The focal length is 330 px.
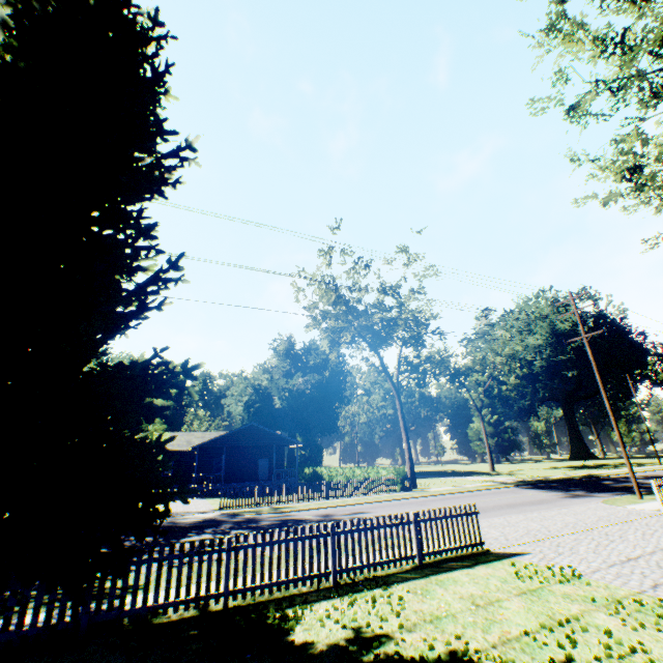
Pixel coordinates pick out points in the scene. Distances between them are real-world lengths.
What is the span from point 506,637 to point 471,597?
5.39 feet

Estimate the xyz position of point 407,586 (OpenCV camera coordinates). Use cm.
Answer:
(173, 580, 753)

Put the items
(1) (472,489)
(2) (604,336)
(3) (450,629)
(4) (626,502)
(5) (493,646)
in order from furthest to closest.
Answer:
(2) (604,336) → (1) (472,489) → (4) (626,502) → (3) (450,629) → (5) (493,646)

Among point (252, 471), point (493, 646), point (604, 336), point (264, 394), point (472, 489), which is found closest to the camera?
point (493, 646)

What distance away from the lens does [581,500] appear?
1795cm

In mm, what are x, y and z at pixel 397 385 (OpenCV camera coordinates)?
(6511, 5383, 32812)

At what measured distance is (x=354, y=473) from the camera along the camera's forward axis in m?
32.8

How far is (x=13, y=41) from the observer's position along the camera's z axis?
6.44 meters

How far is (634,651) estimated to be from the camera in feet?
15.5

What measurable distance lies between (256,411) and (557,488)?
38.9 metres

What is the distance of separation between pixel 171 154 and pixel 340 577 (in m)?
11.6

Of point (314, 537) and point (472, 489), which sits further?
point (472, 489)

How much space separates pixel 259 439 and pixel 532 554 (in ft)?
93.8

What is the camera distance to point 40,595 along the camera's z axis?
19.6ft

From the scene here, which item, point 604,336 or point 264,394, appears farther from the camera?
point 604,336

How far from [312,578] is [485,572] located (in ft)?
14.0

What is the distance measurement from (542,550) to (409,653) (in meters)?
7.00

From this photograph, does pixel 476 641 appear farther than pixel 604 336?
No

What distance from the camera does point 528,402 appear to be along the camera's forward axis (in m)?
74.2

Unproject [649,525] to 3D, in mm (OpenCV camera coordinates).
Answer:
(11426, 6990, 11930)

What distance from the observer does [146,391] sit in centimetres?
567

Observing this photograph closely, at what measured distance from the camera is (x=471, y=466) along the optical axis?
218 feet

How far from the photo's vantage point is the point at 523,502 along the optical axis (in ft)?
59.9
